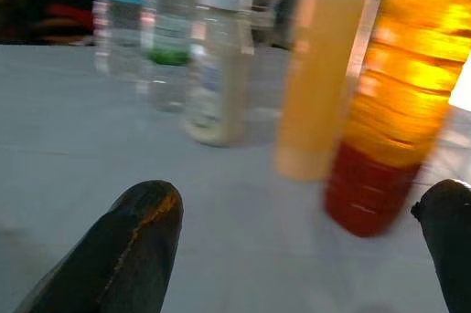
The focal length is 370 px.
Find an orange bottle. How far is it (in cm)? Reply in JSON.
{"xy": [433, 16], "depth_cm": 19.6}
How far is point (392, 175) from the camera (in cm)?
24.1
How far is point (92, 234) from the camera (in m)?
0.075
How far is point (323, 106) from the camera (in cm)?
28.9
